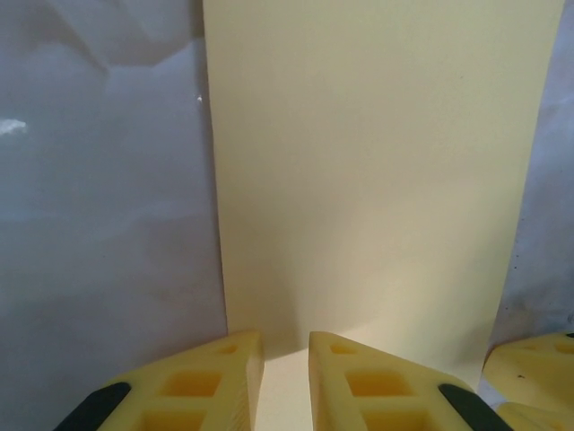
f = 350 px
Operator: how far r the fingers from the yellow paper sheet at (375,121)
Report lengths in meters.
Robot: 0.062
